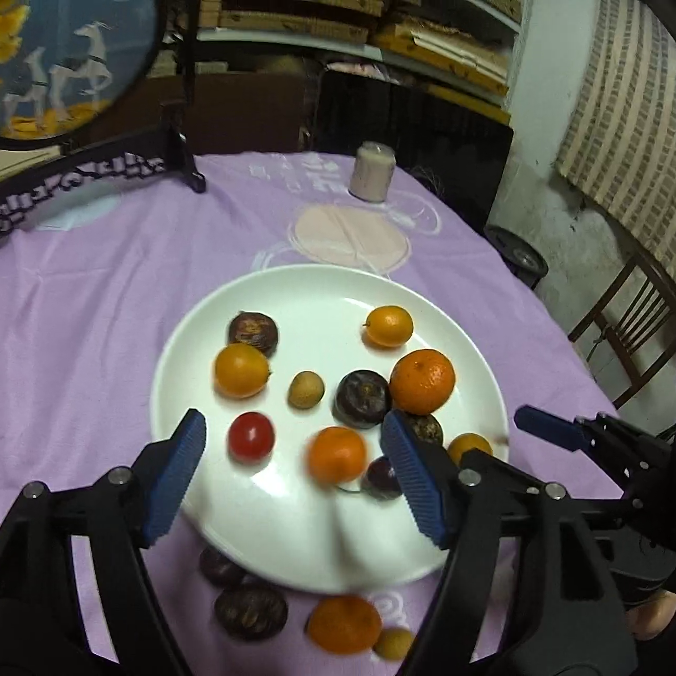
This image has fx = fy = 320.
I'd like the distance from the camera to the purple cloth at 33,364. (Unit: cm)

The purple cloth at 33,364 sits about 20.5 centimeters away.

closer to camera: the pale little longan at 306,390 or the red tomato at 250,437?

That's the red tomato.

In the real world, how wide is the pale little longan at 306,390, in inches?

Somewhere near 0.9 inches.

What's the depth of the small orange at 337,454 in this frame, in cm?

The camera is 16.9 centimeters from the small orange at 337,454.

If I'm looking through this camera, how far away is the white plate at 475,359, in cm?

That's 23.9 centimeters.

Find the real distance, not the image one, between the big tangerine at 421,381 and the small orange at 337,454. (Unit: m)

About 0.068 meters apart.

